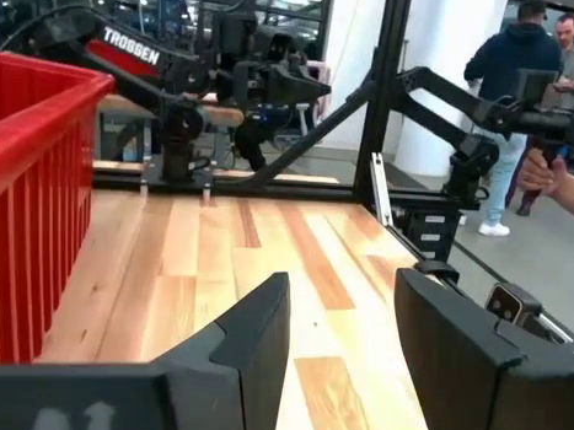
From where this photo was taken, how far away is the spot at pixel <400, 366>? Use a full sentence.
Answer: The camera is separated from the spot at pixel <400, 366> by 14.4 inches.
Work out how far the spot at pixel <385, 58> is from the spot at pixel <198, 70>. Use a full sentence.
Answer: The distance separating the spot at pixel <385, 58> and the spot at pixel <198, 70> is roughly 13.1 inches.
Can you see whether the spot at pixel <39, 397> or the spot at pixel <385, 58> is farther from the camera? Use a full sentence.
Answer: Comparing the spot at pixel <385, 58> and the spot at pixel <39, 397>, the more distant object is the spot at pixel <385, 58>.
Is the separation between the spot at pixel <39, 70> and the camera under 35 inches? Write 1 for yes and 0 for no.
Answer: 1
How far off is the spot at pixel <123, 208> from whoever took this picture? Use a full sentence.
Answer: From the lens, the spot at pixel <123, 208> is about 25.6 inches away.
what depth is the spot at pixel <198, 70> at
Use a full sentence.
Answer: The picture puts the spot at pixel <198, 70> at a depth of 26.2 inches.
